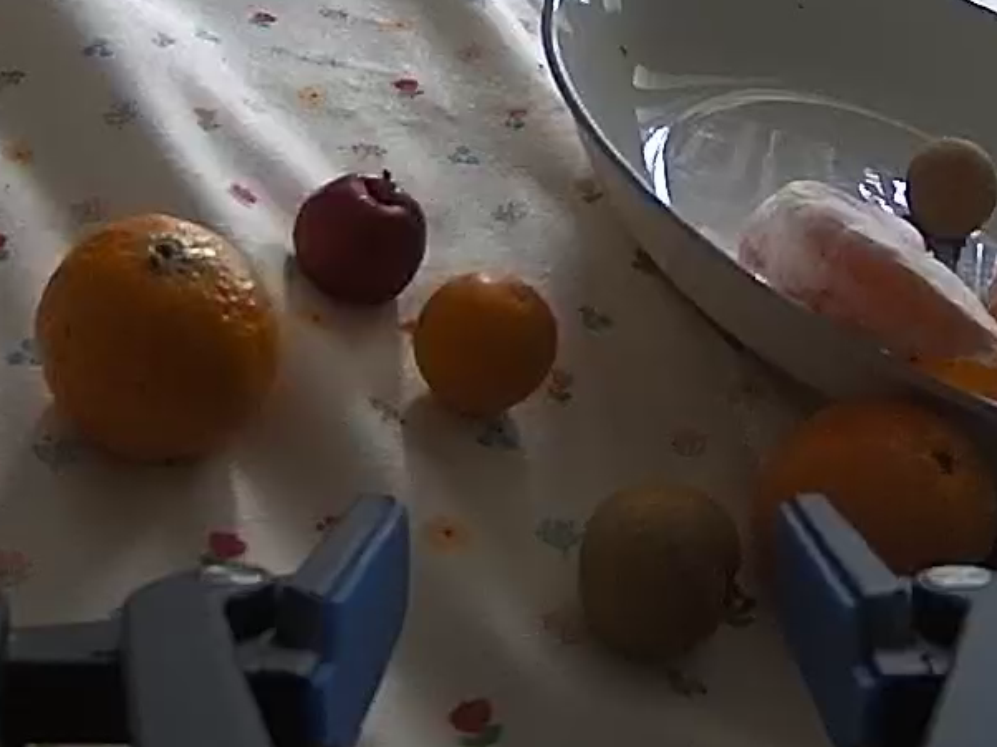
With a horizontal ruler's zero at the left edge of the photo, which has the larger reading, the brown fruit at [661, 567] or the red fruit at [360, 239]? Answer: the brown fruit
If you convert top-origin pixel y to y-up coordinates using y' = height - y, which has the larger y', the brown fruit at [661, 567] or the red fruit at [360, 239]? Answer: the red fruit
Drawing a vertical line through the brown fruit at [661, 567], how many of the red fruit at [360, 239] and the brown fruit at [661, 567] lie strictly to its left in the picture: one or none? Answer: one
